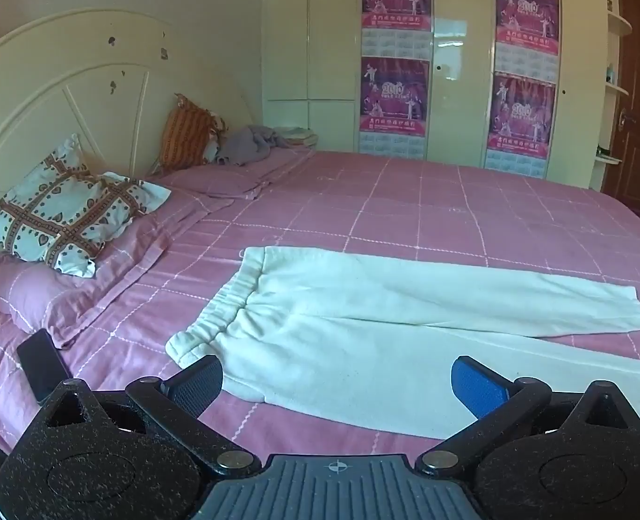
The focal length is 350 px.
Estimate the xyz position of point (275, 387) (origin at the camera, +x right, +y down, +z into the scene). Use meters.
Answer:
(-0.056, 0.155, 0.407)

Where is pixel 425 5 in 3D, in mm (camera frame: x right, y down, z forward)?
(548, -1395, 1474)

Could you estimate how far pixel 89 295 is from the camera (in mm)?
566

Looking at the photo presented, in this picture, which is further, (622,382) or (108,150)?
(108,150)

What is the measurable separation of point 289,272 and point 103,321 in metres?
0.357

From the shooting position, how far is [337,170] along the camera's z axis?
130.0cm

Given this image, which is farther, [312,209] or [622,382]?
[312,209]

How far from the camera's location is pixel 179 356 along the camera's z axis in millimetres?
434

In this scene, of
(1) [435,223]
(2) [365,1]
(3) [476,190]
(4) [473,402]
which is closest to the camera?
(4) [473,402]

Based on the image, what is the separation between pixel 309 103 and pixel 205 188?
1.204 metres

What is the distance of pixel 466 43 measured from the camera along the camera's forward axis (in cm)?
152.1

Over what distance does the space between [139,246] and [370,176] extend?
810 millimetres

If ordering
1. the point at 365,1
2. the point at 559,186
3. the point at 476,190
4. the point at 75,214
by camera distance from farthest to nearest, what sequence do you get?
the point at 365,1, the point at 559,186, the point at 476,190, the point at 75,214

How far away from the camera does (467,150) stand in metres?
1.818

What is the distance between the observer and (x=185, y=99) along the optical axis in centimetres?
117.5

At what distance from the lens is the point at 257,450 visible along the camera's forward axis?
13.06 inches

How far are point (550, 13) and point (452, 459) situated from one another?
7.323 feet

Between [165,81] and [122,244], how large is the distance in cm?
75.5

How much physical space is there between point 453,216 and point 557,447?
868mm

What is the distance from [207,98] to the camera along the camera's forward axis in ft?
4.434

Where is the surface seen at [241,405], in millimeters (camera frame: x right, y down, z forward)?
(-96, 174, 388)

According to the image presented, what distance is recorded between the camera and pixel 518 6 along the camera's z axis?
4.289 feet

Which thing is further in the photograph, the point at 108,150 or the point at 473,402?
the point at 108,150
